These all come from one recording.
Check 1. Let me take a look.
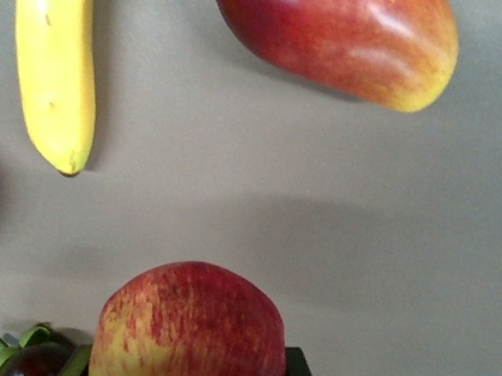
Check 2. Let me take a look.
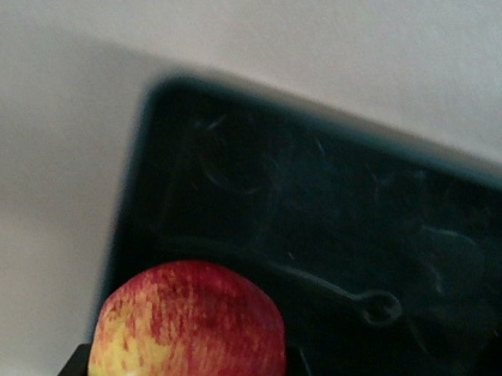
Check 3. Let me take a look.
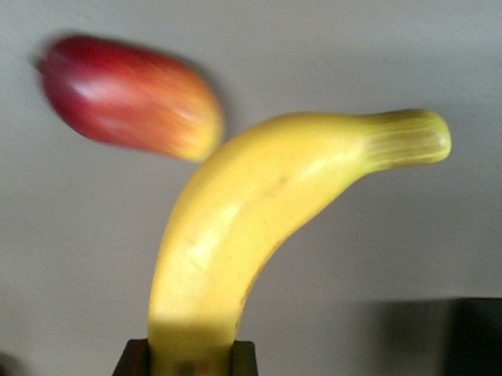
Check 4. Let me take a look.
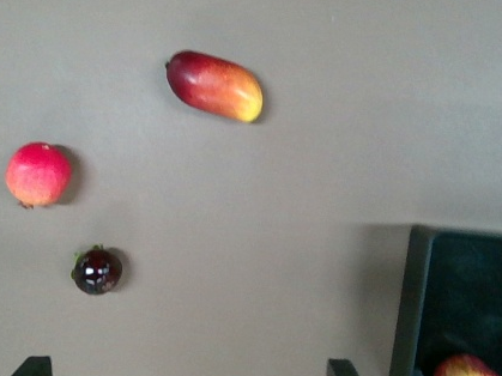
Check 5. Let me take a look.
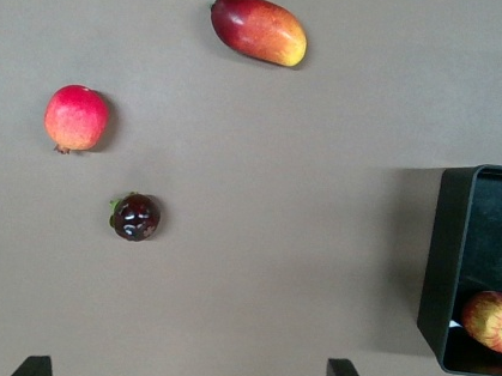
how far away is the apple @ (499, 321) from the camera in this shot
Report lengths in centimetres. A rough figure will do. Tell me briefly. The camera is 57 cm from the apple @ (499, 321).
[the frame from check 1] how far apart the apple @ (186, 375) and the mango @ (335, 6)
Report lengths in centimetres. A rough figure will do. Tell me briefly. My estimate is 15 cm.
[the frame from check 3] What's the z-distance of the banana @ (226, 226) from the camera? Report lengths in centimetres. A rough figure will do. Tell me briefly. Around 14 cm.
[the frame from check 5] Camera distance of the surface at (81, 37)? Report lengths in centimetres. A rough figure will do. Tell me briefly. Estimated at 59 cm.
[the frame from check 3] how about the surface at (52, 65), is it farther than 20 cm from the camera Yes.
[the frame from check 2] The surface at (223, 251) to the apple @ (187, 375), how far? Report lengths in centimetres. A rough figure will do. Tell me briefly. Close to 17 cm.
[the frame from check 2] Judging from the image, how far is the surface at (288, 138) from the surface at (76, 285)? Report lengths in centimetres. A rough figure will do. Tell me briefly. roughly 18 cm
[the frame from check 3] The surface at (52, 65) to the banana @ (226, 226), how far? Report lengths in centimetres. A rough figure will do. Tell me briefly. I'd say 19 cm.
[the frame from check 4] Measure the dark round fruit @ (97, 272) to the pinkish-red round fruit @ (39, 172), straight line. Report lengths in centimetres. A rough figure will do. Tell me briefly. Approximately 14 cm.
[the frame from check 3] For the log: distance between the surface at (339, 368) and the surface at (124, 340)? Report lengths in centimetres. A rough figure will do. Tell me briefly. They're about 18 cm apart.
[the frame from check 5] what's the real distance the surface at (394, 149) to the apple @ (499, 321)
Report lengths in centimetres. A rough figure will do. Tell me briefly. Roughly 24 cm in a straight line.
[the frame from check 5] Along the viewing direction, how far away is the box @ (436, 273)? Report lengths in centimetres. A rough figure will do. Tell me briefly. 59 cm from the camera.
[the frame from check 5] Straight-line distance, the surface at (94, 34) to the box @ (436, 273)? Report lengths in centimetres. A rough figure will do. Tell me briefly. I get 53 cm.
